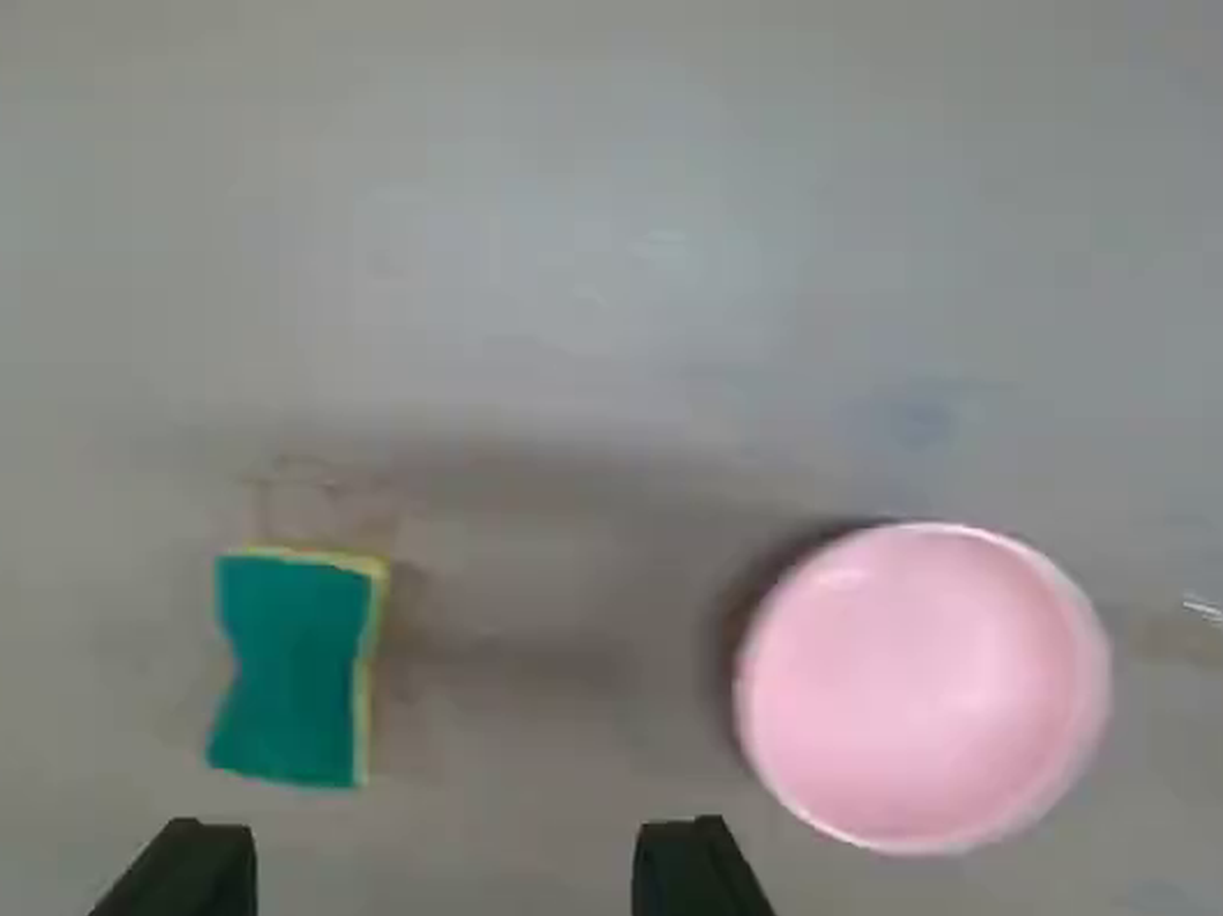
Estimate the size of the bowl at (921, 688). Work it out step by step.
Physical span ≈ 13.5 cm
Opposite edges: (921, 522), (921, 854)
Apparent span = 854 − 522 = 332 px
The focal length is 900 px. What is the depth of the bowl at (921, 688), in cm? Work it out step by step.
Depth = focal length × physical span ÷ apparent span = 900 × 13.5 ÷ 332 = 36.6 cm
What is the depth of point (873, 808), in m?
0.376
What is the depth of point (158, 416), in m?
0.394
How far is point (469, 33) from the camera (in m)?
0.353
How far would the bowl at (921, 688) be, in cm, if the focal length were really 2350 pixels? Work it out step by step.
Depth = focal length × physical span ÷ apparent span = 2350 × 13.5 ÷ 332 = 95.6 cm
